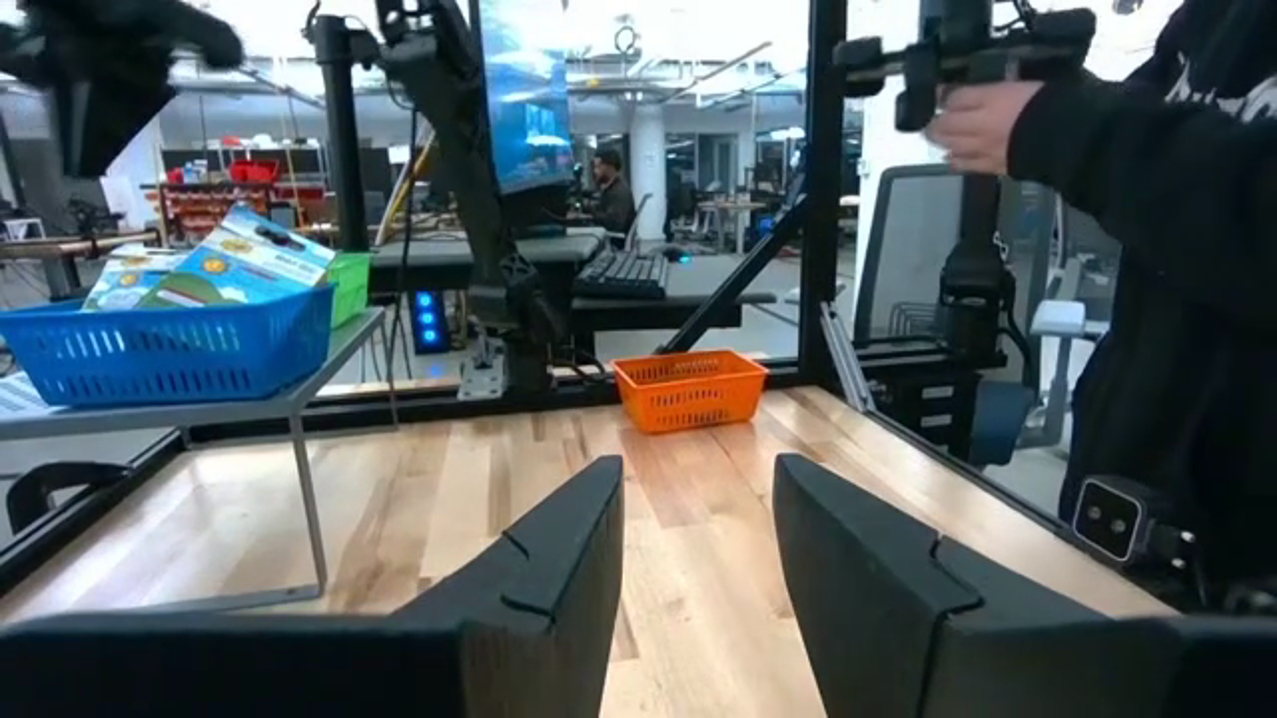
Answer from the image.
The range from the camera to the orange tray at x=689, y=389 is 26 inches.
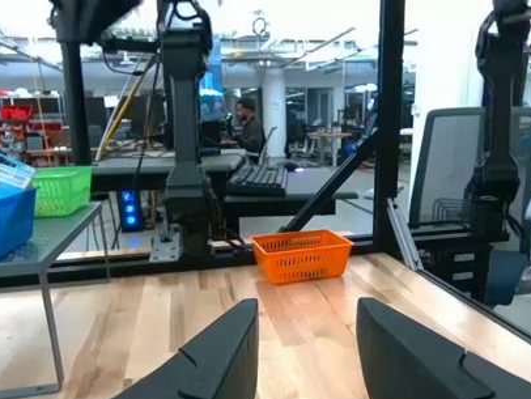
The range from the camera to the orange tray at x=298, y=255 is 26 inches.
